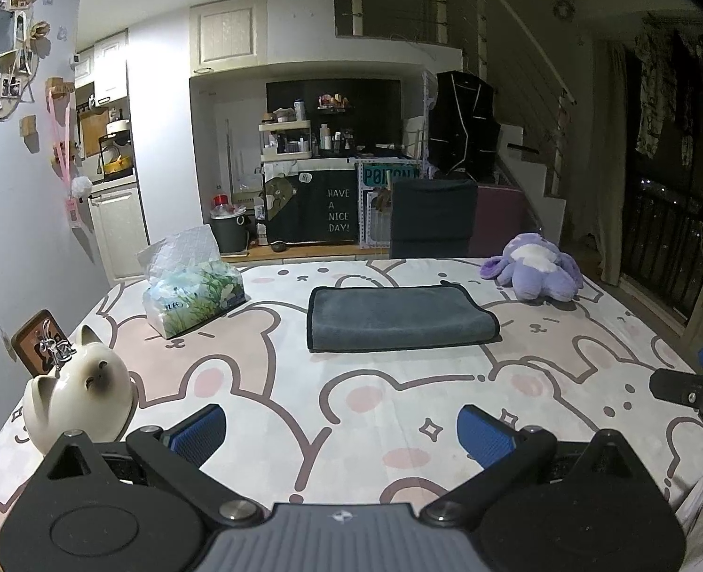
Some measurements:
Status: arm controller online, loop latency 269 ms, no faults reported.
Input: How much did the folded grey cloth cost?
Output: I can't tell what the cloth cost from a photo.
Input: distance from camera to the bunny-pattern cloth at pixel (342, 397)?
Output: That's 40.6 cm.
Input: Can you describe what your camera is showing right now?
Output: My gripper is in front of a surface covered in a cartoon-print cloth, with a folded grey cloth, a purple plush toy, a tissue pack and a cream cat-eared object on it, and shelves and a staircase beyond.
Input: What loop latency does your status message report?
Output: 269 ms
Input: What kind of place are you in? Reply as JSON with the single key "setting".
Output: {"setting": "home interior"}
